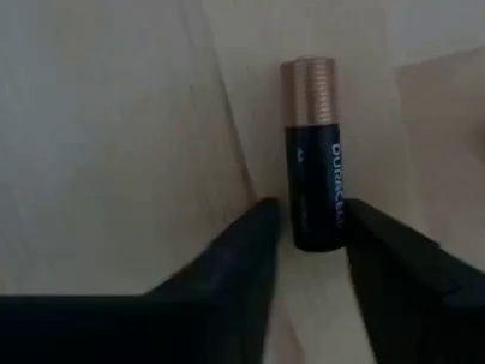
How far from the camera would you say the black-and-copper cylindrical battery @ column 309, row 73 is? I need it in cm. 8.8 centimeters
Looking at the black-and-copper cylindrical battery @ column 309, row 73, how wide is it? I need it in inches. 0.5 inches
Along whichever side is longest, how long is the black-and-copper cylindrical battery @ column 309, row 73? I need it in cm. 4.5 centimeters
